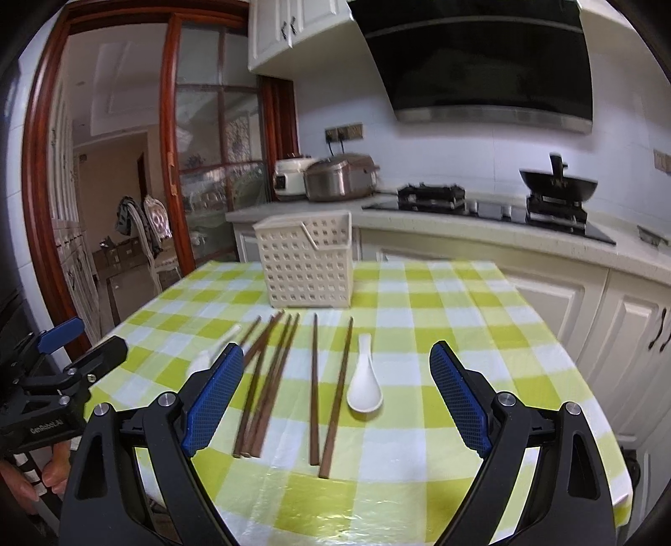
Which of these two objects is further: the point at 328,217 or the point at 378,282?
the point at 378,282

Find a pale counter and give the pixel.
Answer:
(545, 248)

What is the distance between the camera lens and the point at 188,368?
29.9 cm

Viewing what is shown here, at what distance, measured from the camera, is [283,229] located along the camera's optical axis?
0.382m

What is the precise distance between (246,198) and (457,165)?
47.62 inches

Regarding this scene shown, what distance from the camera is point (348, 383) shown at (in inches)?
10.71

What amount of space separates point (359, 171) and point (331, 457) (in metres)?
1.064

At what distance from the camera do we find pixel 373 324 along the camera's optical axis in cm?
37.7

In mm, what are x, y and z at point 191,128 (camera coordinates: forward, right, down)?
(1055, -781, -797)

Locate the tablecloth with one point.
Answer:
(420, 311)

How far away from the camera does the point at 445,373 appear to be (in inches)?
3.88

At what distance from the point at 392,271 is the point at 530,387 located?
1.261 ft

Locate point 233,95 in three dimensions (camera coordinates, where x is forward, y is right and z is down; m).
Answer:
(1.183, -0.628, -1.100)

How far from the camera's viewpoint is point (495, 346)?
294mm

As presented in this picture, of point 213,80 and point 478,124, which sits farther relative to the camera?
point 213,80

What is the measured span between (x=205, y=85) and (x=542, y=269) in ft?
5.617

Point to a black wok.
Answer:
(558,185)

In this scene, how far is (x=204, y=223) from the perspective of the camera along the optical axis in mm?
1274

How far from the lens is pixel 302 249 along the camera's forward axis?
39.2 cm

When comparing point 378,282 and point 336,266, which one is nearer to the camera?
point 336,266
